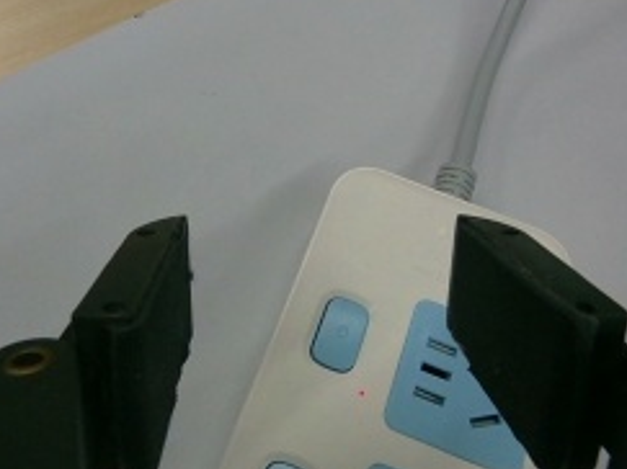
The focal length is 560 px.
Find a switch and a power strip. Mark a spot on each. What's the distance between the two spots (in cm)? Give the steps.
Switch: pixel (341, 328), depth: about 14.2 cm
Power strip: pixel (372, 444), depth: about 13.1 cm
Offset in the image plane: about 2.6 cm
Depth offset = 14.2 - 13.1 = 1.1 cm
Total distance = sqrt(offset in the image plane^2 + depth offset^2) = sqrt(2.6^2 + 1.1^2) = 2.8 cm
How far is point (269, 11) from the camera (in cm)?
22.8
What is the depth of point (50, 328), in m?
0.167
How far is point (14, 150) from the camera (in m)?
0.191
